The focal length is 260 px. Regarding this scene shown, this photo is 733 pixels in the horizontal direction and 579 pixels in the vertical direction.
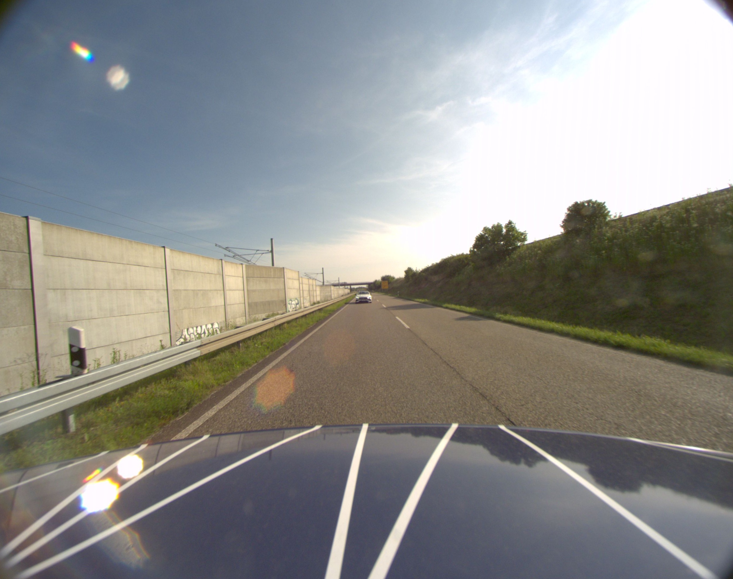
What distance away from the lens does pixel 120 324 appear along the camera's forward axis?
1001cm

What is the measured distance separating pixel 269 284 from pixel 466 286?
63.2 ft

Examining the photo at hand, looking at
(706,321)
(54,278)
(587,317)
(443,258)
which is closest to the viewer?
(706,321)

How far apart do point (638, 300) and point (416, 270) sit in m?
61.6

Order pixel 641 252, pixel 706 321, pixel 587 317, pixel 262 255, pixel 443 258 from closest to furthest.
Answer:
pixel 706 321
pixel 587 317
pixel 641 252
pixel 262 255
pixel 443 258

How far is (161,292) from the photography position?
12107mm

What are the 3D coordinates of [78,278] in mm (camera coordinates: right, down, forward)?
(-9460, -362, 8637)

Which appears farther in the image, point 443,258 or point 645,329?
point 443,258

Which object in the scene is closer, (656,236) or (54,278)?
(54,278)

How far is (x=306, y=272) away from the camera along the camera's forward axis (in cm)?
6508

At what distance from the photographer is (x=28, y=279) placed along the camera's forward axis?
7.36 m

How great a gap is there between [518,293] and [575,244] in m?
4.49

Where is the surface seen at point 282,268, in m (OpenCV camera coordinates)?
(-7.91, -1.95, 24.90)

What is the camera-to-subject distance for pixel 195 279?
574 inches

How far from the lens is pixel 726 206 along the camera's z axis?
9829 millimetres

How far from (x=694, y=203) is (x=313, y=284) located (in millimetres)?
43554

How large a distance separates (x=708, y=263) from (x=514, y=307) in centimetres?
760

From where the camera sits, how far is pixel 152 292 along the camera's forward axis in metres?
11.6

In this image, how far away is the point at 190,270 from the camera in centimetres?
1423

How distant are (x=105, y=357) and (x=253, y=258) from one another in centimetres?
1886

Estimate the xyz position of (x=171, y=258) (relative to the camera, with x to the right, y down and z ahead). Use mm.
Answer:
(-9545, -1513, 12922)

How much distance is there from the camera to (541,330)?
8608mm
